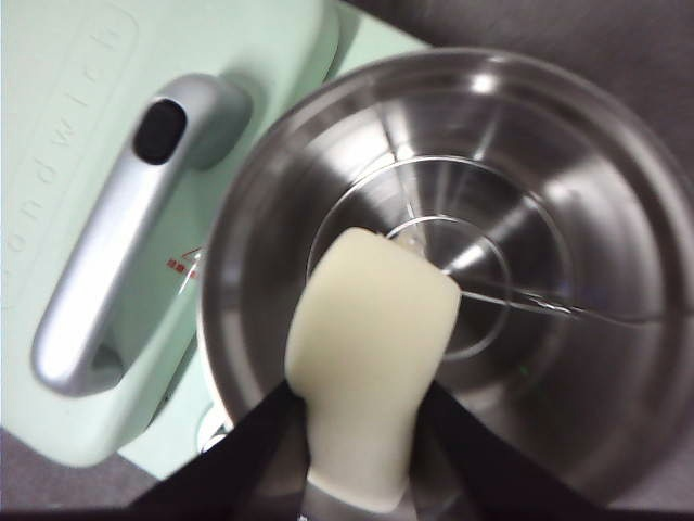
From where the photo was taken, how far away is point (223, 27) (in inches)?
8.01

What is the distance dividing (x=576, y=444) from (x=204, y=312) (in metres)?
0.132

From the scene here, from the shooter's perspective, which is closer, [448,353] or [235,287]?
[235,287]

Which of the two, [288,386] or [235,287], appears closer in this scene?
[288,386]

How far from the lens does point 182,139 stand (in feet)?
0.561

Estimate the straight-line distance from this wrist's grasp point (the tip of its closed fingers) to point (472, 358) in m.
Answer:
0.114

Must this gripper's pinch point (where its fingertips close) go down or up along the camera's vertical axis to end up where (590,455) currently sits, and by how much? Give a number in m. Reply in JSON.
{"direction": "down", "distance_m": 0.034}

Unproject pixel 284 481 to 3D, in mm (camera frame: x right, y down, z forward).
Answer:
(-13, 41, 90)

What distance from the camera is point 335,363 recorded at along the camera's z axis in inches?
3.94

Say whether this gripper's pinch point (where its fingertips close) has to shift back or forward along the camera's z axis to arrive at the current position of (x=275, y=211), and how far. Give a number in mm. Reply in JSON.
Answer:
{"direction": "forward", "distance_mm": 46}

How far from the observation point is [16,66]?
21.8 cm

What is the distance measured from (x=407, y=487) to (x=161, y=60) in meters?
0.191

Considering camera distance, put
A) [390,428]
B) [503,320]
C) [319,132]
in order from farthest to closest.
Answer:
[503,320]
[319,132]
[390,428]

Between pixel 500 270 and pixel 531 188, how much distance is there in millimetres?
43

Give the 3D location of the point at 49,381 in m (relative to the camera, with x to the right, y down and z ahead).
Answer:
(-0.117, 0.047, 0.188)

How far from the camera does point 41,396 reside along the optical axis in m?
0.229

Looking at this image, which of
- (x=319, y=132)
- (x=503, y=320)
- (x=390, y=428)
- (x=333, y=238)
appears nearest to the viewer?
(x=390, y=428)

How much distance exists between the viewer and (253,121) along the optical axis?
8.14 inches

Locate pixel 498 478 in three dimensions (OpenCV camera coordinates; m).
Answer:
(0.021, 0.032, 0.072)

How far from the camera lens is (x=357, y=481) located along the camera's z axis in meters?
0.101

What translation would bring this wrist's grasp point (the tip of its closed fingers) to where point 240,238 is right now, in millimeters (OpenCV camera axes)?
(-39, -36, 38)

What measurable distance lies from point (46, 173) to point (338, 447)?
194 mm

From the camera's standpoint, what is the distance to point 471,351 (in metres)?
0.224

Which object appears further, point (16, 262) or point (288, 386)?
point (16, 262)

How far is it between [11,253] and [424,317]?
0.690ft

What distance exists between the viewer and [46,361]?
18.4 cm

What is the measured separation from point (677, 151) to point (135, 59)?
274mm
